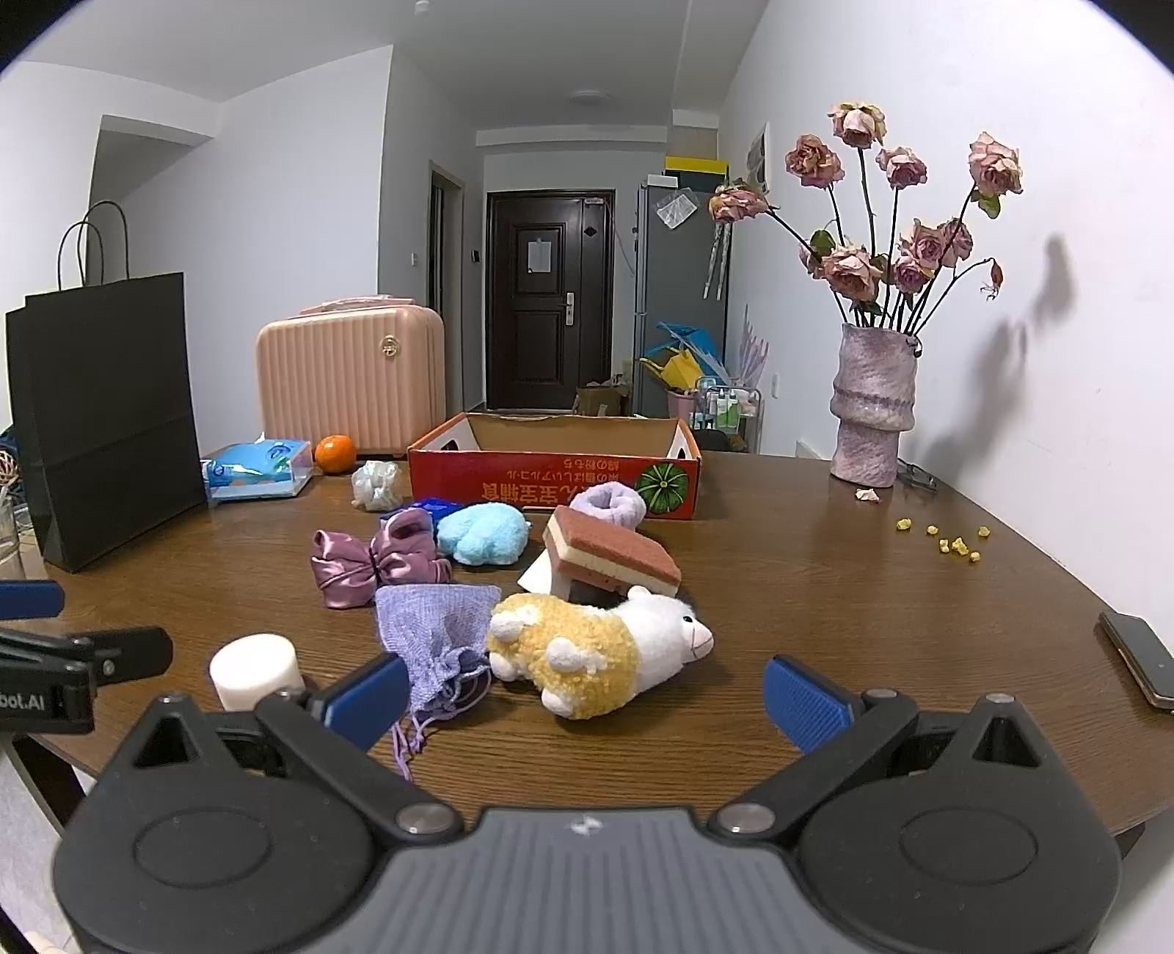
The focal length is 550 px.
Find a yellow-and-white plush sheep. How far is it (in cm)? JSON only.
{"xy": [588, 657], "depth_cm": 28.2}
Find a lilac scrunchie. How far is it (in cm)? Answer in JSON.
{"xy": [613, 501], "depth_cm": 50.2}
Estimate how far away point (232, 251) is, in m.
2.556
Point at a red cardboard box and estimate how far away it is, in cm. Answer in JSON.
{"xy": [523, 461], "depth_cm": 58.7}
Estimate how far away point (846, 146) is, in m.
1.105
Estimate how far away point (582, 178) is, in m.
4.198
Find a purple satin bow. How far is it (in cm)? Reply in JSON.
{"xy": [401, 555], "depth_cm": 42.1}
